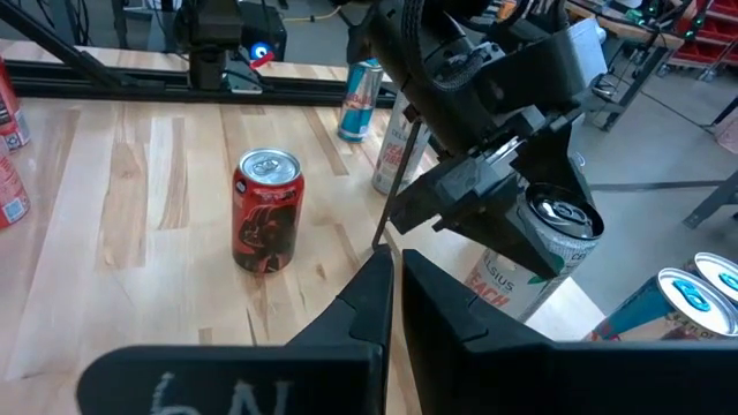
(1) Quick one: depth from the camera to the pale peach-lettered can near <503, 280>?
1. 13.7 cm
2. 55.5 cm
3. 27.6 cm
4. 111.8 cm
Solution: 3
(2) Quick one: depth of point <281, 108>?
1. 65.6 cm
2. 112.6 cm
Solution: 1
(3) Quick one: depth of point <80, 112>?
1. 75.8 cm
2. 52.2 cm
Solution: 2
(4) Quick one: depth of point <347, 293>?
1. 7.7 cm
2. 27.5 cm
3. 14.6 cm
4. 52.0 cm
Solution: 1
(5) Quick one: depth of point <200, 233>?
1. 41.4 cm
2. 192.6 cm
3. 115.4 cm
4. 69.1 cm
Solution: 1
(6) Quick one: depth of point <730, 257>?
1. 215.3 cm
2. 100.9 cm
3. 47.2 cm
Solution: 1
